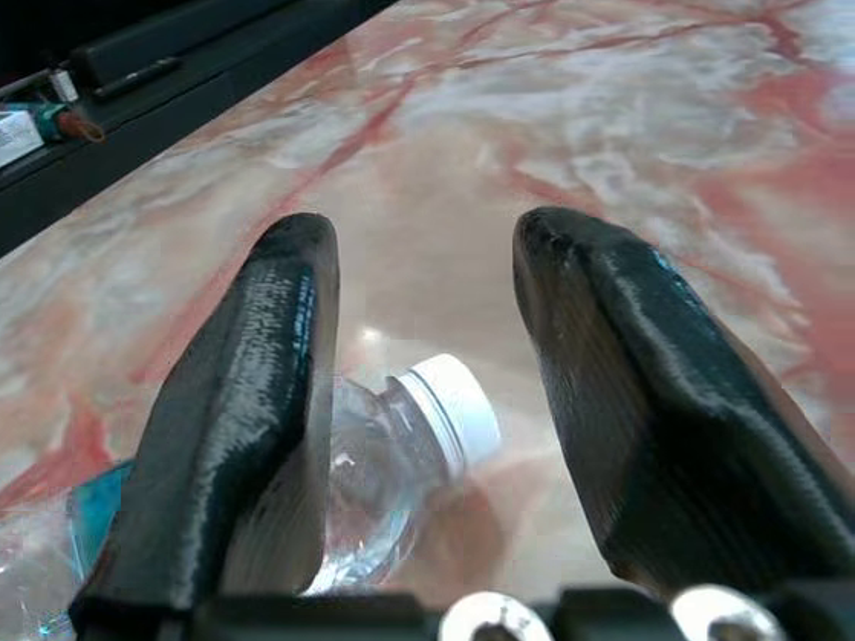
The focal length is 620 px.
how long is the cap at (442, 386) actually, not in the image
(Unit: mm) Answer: 27 mm
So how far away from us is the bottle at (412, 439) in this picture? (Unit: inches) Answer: 5.6 in
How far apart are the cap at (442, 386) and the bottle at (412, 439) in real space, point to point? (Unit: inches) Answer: 0.6 in
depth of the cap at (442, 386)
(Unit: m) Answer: 0.148 m
